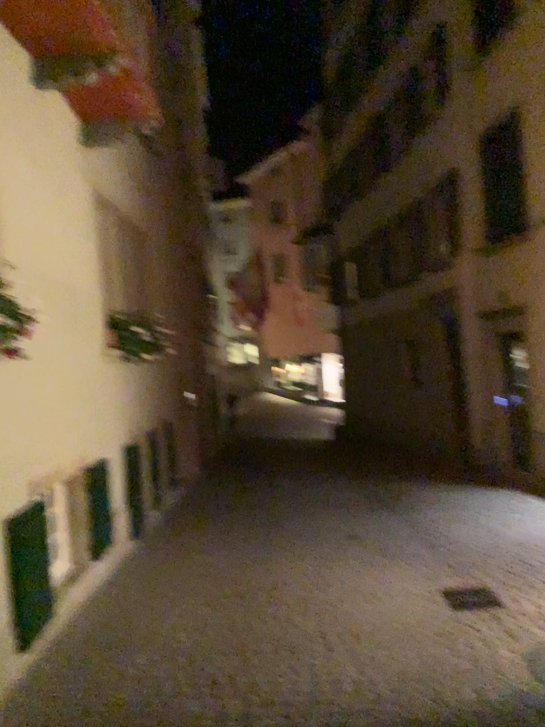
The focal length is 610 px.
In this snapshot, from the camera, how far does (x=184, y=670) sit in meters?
3.73

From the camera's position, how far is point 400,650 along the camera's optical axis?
3.89m

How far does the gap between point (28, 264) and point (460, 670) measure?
368 cm

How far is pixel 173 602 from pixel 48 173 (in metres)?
3.49

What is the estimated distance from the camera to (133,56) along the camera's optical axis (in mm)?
4500

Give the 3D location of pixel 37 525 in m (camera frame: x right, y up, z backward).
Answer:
(-1.44, -1.04, -3.74)

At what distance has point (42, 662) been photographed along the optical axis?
12.9ft

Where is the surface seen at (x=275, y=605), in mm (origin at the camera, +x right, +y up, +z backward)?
(33, -1980, -4824)

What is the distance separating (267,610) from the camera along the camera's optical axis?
15.5 feet

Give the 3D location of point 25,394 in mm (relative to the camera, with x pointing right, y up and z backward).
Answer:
(-1543, -246, -3814)

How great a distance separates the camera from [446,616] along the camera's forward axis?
4.44 m

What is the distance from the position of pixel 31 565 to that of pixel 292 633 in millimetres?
1826

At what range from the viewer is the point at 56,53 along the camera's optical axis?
4.26 m

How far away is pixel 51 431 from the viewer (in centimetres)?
431

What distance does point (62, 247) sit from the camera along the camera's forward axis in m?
4.53
